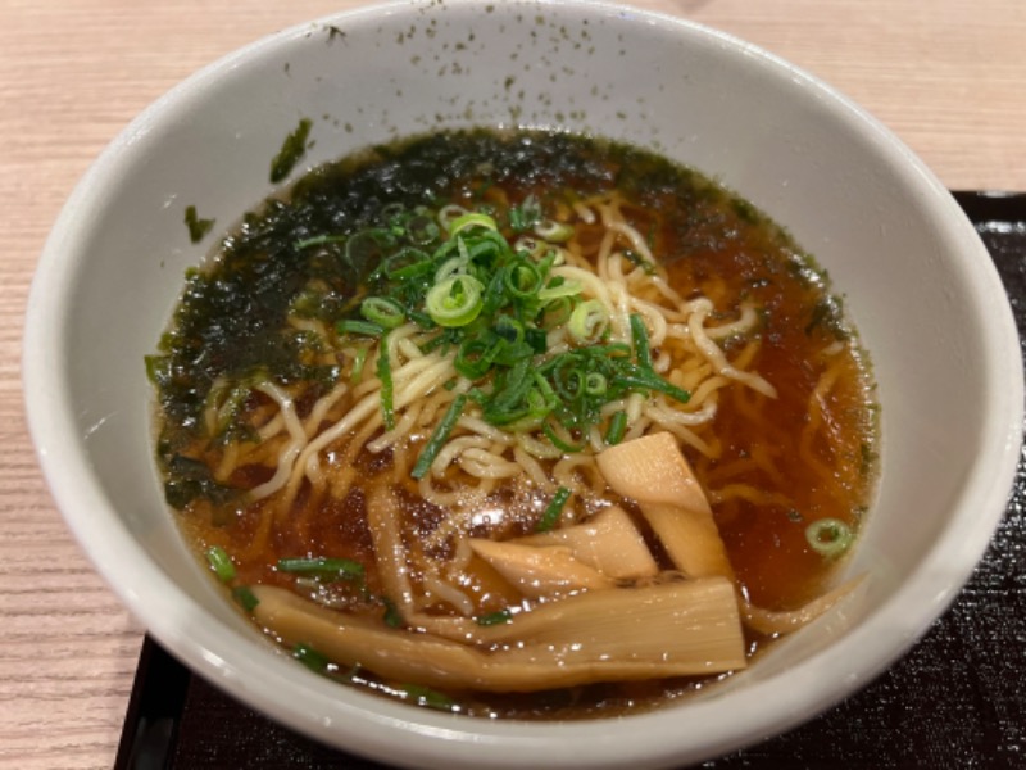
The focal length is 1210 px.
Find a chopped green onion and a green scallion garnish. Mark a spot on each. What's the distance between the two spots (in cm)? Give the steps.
Chopped green onion: at (386, 383), depth ≈ 24.8 cm
Green scallion garnish: at (322, 567), depth ≈ 22.6 cm
Gap across the image ≈ 3.6 cm
Depth gap = 24.8 - 22.6 = 2.2 cm
Distance = sqrt(gap across the image^2 + depth gap^2) = sqrt(3.6^2 + 2.2^2) = 4.2 cm
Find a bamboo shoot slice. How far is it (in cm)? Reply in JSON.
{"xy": [541, 656], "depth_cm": 20.3}
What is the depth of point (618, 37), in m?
0.279
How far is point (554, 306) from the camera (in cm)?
26.1
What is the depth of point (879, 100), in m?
0.343
